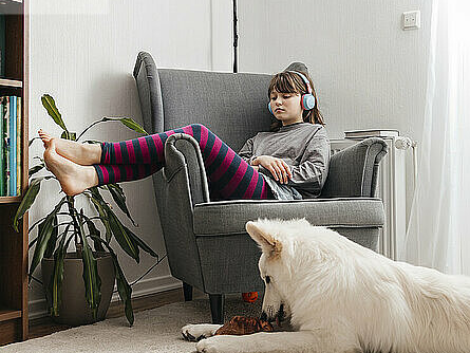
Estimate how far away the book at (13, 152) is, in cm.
211.5
